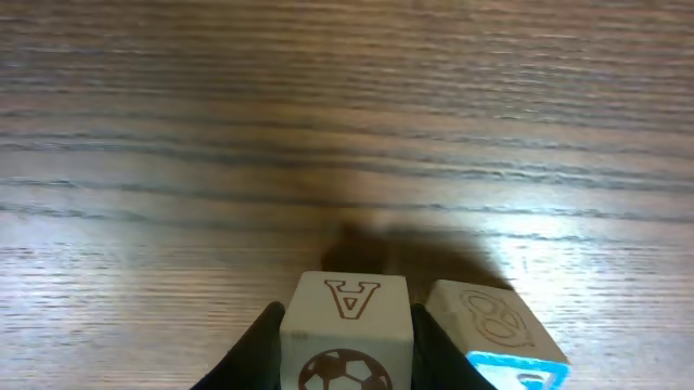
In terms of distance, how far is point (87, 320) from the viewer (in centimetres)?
11.7

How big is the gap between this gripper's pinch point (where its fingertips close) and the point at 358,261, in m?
0.022

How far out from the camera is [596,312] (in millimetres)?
124

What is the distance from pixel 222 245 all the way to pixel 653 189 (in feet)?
0.439

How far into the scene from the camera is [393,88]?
0.306 feet

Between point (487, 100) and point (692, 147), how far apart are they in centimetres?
6.5

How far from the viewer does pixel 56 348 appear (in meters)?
0.121

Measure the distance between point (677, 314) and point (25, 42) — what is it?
21.8cm

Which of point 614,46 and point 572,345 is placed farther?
point 572,345

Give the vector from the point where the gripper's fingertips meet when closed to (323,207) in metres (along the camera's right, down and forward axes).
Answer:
(-0.006, -0.031, 0.010)

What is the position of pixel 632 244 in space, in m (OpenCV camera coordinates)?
(0.095, 0.017, 0.114)

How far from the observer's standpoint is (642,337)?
13.0cm

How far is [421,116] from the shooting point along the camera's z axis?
96 mm

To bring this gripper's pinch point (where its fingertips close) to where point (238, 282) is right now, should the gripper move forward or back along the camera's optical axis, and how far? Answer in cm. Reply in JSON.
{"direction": "forward", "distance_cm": 1.9}

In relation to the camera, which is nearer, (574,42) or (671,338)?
(574,42)

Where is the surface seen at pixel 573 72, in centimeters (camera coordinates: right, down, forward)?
(6.1, -3.3, 9.3)

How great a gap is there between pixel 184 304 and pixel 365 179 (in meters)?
0.073

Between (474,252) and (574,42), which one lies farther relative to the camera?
(474,252)

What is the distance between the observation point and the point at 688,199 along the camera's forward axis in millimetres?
109

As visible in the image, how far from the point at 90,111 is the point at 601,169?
14.5 centimetres

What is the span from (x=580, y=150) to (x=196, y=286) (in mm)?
125

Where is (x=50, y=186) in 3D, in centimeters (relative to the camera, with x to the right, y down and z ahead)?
(-8.4, -0.2, 9.9)

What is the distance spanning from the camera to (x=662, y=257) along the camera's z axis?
11.7 cm

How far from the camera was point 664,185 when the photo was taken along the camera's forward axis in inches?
4.21

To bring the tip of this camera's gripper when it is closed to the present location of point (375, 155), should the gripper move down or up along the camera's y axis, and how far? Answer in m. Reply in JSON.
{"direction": "up", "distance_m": 0.046}
